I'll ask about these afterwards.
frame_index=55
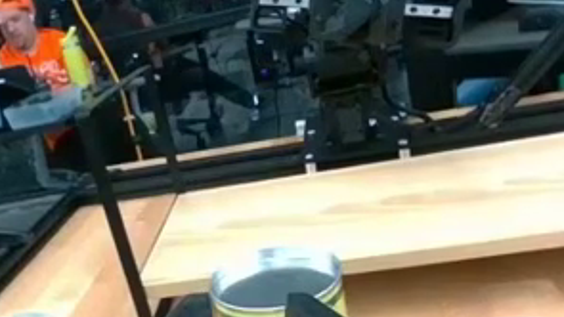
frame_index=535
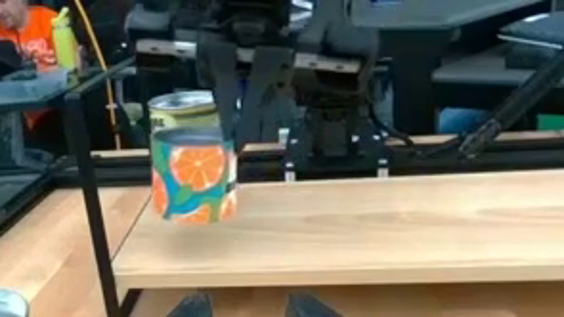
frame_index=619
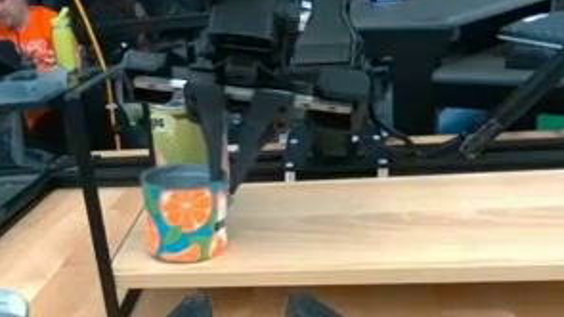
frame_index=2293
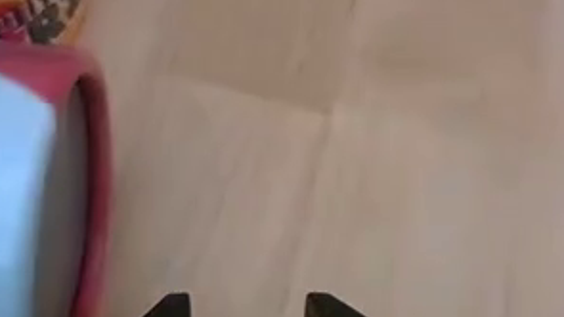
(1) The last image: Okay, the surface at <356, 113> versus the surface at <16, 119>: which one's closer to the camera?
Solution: the surface at <16, 119>
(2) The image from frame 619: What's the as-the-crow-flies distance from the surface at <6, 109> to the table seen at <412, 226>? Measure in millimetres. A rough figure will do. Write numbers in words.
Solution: one thousand seven hundred seventy-four millimetres
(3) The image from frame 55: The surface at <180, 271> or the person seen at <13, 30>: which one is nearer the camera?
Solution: the surface at <180, 271>
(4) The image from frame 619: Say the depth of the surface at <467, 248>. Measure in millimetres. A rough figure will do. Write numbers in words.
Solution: four hundred sixty-eight millimetres
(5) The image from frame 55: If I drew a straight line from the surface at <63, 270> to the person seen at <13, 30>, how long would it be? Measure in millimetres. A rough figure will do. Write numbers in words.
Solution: two thousand one hundred seventy-eight millimetres
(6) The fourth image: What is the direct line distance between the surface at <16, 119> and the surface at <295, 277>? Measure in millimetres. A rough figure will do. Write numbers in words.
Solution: seventy-nine millimetres
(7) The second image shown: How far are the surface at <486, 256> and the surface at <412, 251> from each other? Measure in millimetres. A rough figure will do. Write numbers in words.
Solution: fifty millimetres
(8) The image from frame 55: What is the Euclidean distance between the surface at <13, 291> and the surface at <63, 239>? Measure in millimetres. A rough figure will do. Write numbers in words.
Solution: one hundred twenty-six millimetres
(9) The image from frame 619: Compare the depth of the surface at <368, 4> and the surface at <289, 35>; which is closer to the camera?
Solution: the surface at <289, 35>
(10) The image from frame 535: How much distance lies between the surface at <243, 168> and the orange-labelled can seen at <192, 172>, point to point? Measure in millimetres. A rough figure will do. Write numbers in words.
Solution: three hundred fifty-four millimetres
